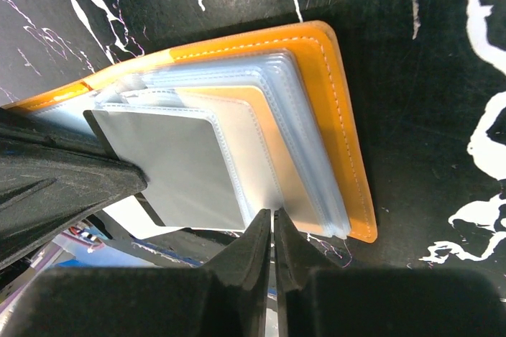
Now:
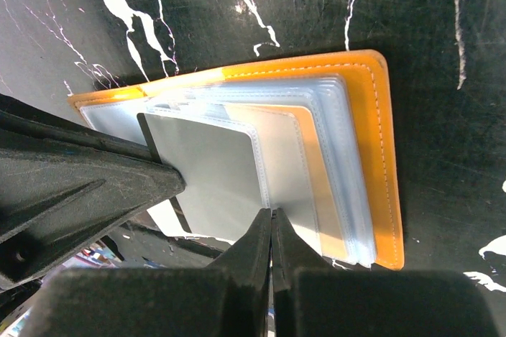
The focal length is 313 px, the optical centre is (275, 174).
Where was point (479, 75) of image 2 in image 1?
[434, 21]
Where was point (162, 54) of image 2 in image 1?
[110, 15]
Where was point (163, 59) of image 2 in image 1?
[111, 19]
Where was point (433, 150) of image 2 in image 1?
[393, 111]
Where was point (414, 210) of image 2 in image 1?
[380, 178]
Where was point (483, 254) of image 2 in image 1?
[452, 222]
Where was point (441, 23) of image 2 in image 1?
out of view
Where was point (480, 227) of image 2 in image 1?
[447, 194]
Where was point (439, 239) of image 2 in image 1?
[408, 208]
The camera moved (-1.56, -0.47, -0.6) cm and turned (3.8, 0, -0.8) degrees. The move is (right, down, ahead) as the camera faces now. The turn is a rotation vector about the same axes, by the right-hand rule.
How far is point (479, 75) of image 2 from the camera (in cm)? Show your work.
In image 1: (434, 21)
Lens distortion: small
Without the rotation = (434, 21) rotated by (-3.8, 0, 0.8) degrees = (431, 48)
Disparity in x = 431 - 479 = -48 px
Pixels from centre = 431 - 275 = 156 px
Depth = (focal length × move right - pixels from centre × move ahead) / disparity = (313 × (-1.56) - 156 × (-0.6)) / (-48) = (-488.28 - (-93.6)) / (-48) = -394.68 / (-48) = 8.2 cm
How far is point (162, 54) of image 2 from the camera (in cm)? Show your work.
In image 1: (110, 15)
Lens distortion: small
Without the rotation = (110, 15) rotated by (-3.8, 0, 0.8) degrees = (117, 38)
Disparity in x = 117 - 162 = -45 px
Pixels from centre = 117 - 275 = -158 px
Depth = (focal length × move right - pixels from centre × move ahead) / disparity = (313 × (-1.56) - (-158) × (-0.6)) / (-45) = (-488.28 - 94.8) / (-45) = -583.08 / (-45) = 13.0 cm
